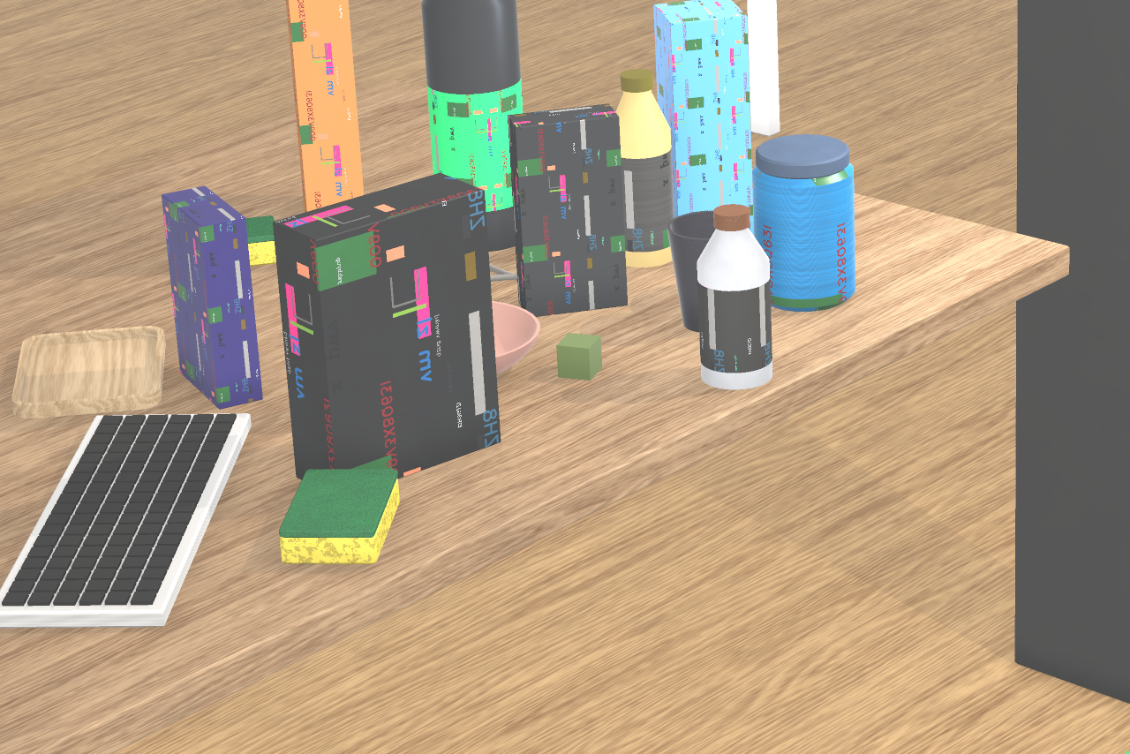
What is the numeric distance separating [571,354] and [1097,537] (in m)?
1.48

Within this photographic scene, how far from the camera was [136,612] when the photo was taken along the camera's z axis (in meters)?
2.27

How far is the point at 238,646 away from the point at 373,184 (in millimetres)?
989

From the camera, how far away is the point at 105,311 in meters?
2.87

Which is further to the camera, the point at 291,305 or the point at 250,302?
the point at 250,302

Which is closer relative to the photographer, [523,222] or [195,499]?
[195,499]

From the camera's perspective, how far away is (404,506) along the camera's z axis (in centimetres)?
244.9

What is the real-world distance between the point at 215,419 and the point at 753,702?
1632mm

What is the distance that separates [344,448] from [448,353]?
0.12m

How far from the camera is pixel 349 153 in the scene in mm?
2898

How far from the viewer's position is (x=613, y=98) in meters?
6.46

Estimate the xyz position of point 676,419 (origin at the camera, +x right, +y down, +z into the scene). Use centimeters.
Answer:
(9.1, 3.5, 257.6)

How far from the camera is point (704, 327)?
2.62 metres

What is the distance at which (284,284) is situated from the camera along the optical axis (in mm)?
2437

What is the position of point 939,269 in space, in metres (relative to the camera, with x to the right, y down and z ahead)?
(0.339, -0.097, 2.859)

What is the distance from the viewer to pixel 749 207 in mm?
2946

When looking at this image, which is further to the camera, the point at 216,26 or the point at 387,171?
the point at 216,26
